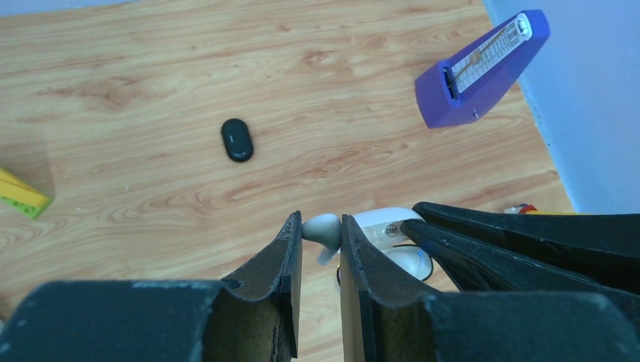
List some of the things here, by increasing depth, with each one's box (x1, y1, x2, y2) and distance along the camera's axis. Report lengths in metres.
- yellow green block: [0, 197, 53, 219]; 0.409 m
- black oval object: [221, 118, 254, 162]; 0.463 m

